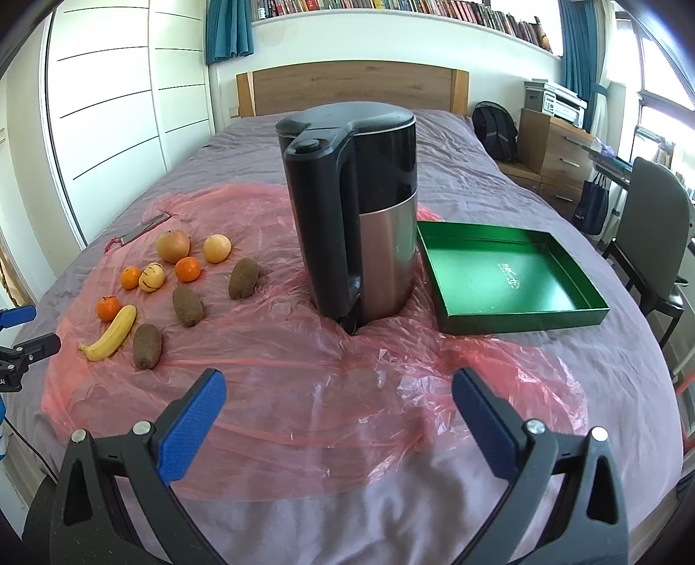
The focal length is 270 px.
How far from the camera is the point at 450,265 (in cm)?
38.5

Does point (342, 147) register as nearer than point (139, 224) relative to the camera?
Yes

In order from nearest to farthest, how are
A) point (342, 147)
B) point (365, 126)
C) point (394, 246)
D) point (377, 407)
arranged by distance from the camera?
point (342, 147) → point (365, 126) → point (377, 407) → point (394, 246)

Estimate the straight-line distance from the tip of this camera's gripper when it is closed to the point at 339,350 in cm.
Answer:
15.6

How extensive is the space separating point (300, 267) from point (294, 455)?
10.58 inches

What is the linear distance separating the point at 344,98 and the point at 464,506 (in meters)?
1.910

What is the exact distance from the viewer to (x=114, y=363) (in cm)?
25.6

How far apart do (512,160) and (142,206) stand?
2017 millimetres

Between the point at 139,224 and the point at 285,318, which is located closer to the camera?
the point at 285,318

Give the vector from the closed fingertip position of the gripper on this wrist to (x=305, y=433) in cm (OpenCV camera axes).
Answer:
(-3.1, 8.8, 8.1)

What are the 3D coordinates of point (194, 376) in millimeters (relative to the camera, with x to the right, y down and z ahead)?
(-159, 93, 254)

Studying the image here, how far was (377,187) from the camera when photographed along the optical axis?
0.207 metres

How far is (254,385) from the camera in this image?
0.816ft

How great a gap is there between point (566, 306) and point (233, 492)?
487mm

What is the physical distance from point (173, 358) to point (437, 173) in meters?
0.807

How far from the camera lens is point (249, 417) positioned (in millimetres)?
221

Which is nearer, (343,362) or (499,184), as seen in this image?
(343,362)

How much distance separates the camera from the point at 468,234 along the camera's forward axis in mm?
428

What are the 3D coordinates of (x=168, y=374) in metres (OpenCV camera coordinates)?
(-0.198, 0.096, 0.254)

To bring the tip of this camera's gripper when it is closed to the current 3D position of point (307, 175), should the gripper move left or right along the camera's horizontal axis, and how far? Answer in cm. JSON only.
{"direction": "left", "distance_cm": 1.9}

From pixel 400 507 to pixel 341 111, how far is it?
34.0 centimetres

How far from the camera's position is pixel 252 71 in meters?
1.306

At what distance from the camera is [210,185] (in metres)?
0.713

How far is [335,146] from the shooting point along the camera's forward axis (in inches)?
5.55

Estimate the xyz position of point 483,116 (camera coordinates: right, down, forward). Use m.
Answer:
(0.939, -1.143, 1.277)

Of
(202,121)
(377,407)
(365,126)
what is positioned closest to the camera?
(365,126)

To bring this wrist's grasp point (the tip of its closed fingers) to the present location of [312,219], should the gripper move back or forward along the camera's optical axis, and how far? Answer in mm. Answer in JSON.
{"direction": "forward", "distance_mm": 35}
